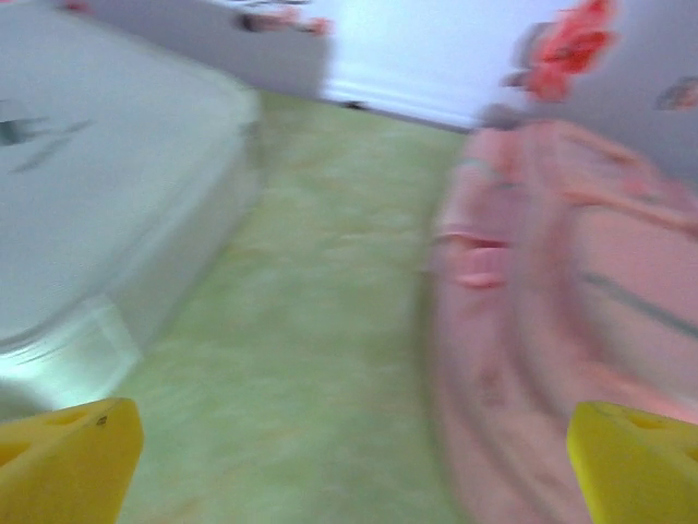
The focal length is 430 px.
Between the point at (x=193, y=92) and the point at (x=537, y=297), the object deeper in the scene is the point at (x=193, y=92).
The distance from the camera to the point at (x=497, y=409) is 250 millimeters.
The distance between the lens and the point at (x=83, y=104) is 288 millimeters.
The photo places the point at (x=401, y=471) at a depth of 287 millimeters.
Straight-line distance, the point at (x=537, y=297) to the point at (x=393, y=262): 138 millimeters.
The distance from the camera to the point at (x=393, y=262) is 384 millimeters.
